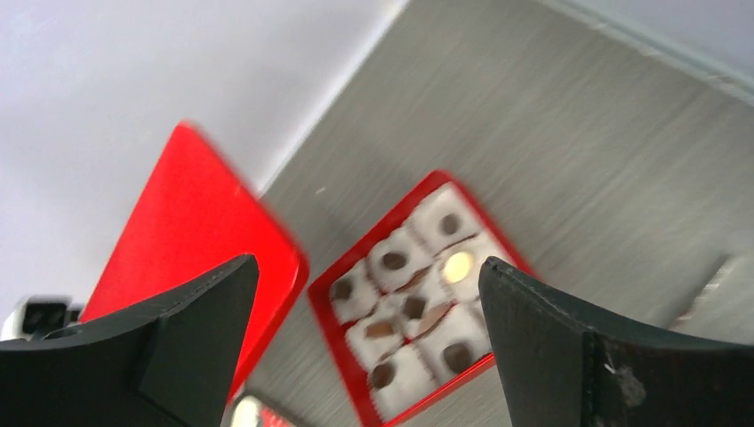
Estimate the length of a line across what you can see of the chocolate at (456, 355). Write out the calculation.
Actual size: about 2.9 cm
Endpoints: (449, 345), (465, 368)
Size in pixels = sqrt((465 - 449)^2 + (368 - 345)^2) = 28 px
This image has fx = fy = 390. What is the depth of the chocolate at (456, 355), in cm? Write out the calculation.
Depth = focal length * actual size / size in pixels = 390 * 2.9 / 28 = 40.4 cm
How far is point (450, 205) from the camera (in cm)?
46.1
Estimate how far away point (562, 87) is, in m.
0.426
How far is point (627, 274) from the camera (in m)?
0.358
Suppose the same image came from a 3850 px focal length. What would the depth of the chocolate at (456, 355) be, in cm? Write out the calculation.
Depth = focal length * actual size / size in pixels = 3850 * 2.9 / 28 = 398.8 cm
